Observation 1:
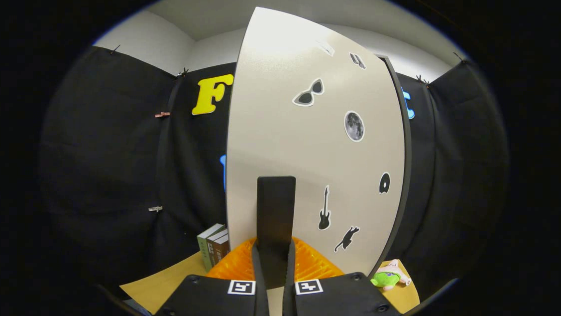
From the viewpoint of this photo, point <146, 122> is 76.7 cm away.
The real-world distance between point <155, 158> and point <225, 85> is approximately 70.9 cm.
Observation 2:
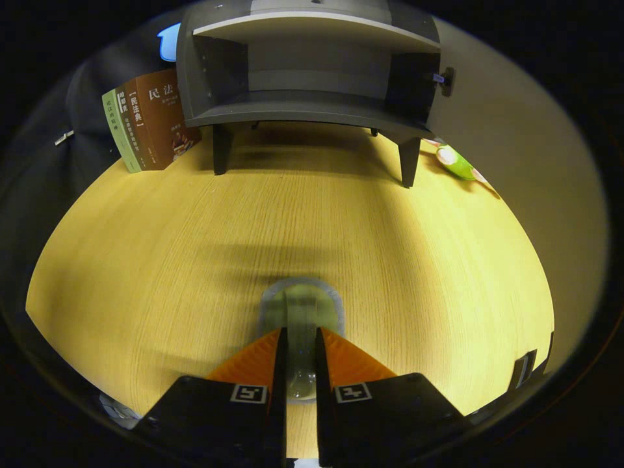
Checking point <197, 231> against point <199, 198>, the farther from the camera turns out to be point <199, 198>.
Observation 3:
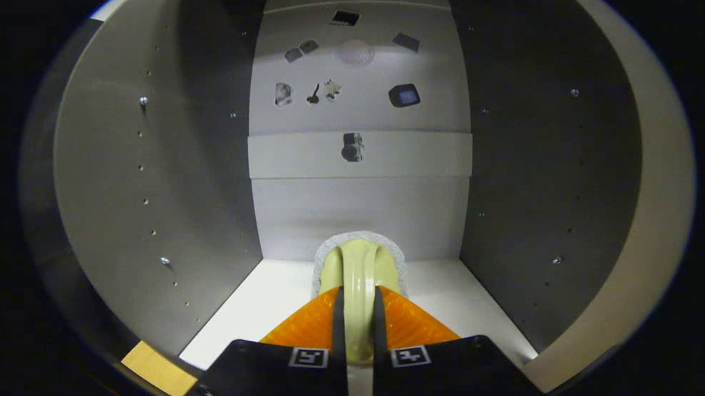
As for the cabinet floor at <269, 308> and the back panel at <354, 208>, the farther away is the back panel.
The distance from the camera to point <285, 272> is 34.7 cm.
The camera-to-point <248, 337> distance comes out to 19.2 cm.
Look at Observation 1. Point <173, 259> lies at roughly 76.9 cm from the camera.
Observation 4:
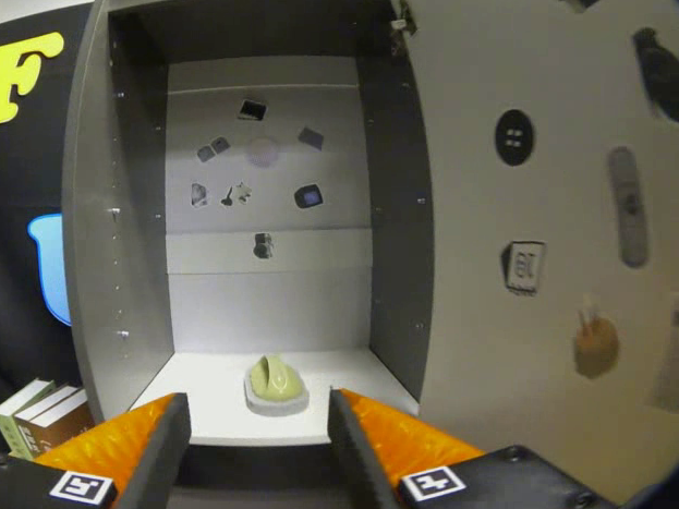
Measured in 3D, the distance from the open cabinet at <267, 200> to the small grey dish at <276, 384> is 34.8 cm.
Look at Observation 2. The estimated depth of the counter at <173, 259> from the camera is 21.6 cm.
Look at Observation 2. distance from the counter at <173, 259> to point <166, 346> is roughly 11.9 cm
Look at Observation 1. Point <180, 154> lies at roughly 90.6 cm from the camera.
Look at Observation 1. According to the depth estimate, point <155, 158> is 84.1 cm from the camera.
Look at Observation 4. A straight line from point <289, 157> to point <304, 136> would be 5.3 cm long.
